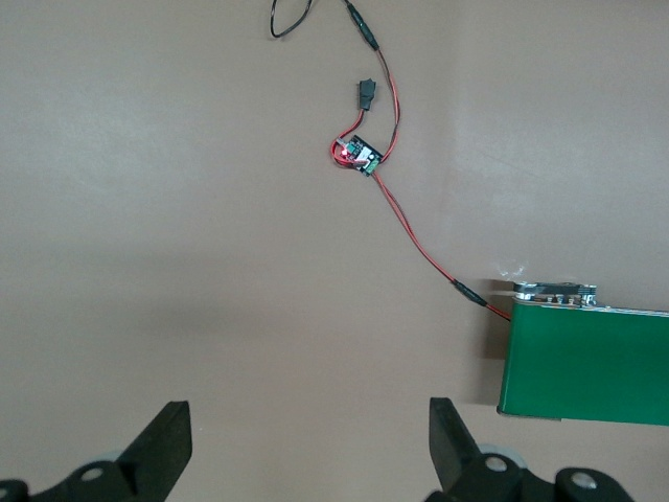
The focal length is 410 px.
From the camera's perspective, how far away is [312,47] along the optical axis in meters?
0.54

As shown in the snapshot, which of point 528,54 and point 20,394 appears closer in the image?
point 528,54

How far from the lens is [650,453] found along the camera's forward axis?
24.01 inches

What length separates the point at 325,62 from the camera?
541 millimetres

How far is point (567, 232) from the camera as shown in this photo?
572mm

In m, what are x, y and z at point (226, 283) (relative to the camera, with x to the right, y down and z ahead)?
(-0.159, 0.040, 0.577)

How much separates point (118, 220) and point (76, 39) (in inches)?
9.59

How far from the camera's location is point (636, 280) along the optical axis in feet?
1.91

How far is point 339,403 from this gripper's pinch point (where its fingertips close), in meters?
0.46

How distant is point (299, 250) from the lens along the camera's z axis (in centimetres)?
57.2

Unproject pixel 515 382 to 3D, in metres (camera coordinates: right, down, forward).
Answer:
(0.233, 0.166, 0.528)

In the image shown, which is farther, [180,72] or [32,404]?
[32,404]

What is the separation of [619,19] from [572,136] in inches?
6.30

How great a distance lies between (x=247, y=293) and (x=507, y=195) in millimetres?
392

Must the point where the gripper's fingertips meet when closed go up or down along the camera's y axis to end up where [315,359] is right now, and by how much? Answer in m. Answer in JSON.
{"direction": "down", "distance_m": 0.089}

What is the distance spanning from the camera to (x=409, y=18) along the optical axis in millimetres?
535

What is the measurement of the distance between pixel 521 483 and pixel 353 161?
485mm

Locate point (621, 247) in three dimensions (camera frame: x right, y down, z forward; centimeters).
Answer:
(40.6, -1.2, 57.5)

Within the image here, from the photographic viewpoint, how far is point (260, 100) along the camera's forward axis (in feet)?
1.79

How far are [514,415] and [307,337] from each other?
0.30 meters

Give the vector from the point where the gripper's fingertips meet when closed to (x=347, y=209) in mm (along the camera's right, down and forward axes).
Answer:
(24, -126, 401)

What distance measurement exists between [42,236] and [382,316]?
1.619ft

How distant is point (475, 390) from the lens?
598mm

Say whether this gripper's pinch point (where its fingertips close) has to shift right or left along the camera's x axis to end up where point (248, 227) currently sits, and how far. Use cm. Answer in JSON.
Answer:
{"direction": "left", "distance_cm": 11.5}
